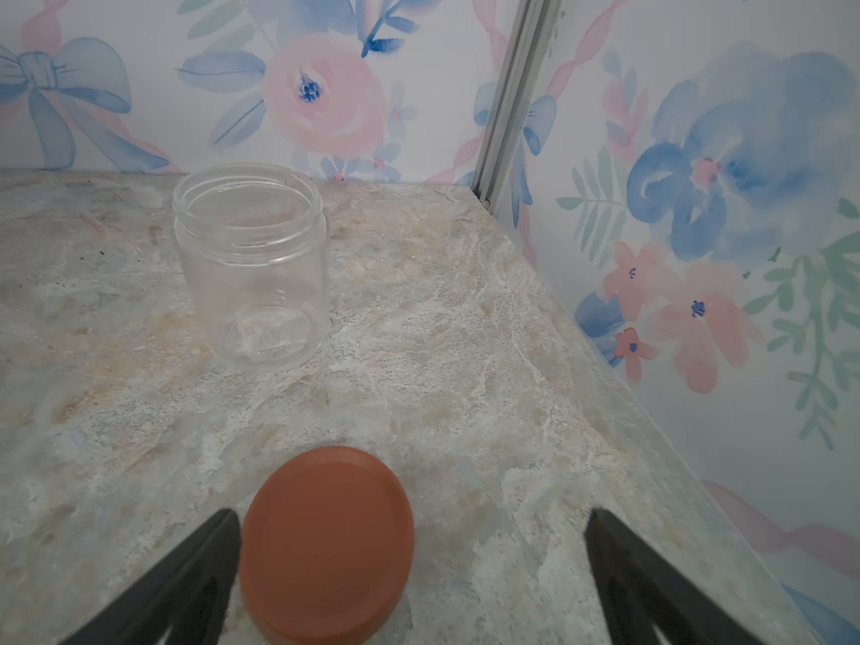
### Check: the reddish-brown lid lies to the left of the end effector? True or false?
True.

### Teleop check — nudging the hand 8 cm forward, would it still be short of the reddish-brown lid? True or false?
False.

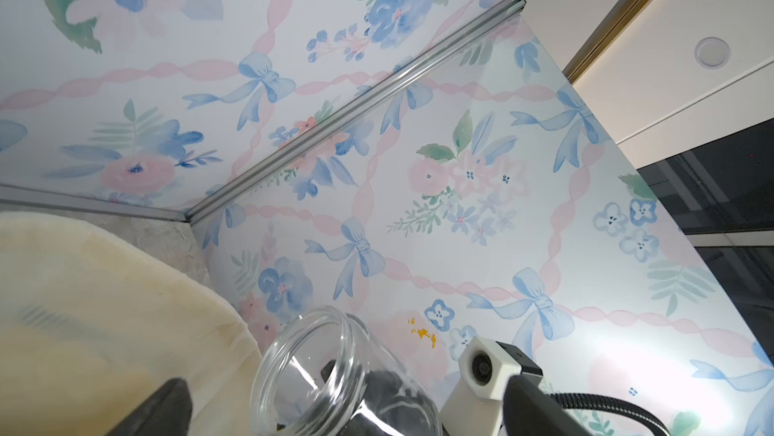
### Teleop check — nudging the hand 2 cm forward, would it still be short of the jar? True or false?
True.

